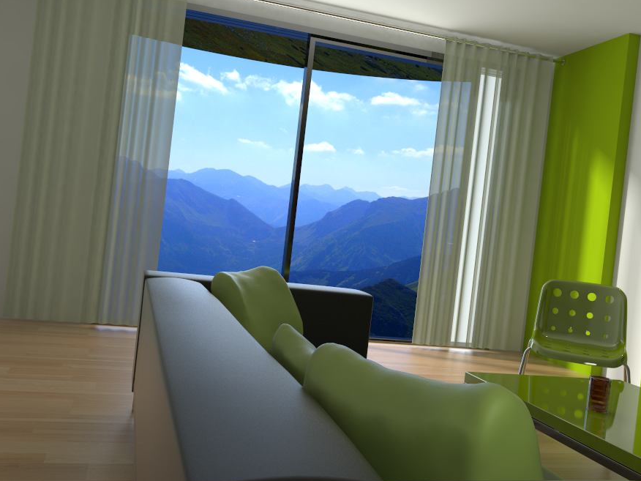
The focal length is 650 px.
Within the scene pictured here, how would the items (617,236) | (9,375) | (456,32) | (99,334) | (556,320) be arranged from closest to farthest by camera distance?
(9,375)
(556,320)
(99,334)
(617,236)
(456,32)

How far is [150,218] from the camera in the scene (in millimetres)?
4765

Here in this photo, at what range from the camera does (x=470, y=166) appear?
17.9 feet

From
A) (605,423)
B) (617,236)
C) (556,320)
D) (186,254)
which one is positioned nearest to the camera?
(605,423)

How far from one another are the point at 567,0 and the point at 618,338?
2.36 m

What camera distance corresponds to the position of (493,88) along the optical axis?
5484 millimetres

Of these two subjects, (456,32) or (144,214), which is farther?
(456,32)

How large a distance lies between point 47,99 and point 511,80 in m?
3.71

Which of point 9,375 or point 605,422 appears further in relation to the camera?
point 9,375

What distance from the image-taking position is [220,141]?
11146mm

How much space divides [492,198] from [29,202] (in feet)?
12.0

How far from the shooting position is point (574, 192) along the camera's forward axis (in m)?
5.37

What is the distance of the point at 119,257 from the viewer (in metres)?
4.72

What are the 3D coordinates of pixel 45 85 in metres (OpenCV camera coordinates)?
(-1.94, -1.09, 4.52)

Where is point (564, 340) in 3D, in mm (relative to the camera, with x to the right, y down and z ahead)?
(1366, 561, 3658)

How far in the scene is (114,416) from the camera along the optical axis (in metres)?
2.76

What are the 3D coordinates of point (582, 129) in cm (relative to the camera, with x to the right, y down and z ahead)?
(216, -91, 536)

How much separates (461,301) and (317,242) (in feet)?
20.3

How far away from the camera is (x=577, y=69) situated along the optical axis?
549 cm

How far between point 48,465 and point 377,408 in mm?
1667

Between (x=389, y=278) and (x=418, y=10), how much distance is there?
6.97 metres

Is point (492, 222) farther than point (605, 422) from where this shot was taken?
Yes

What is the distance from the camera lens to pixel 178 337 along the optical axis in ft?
4.62
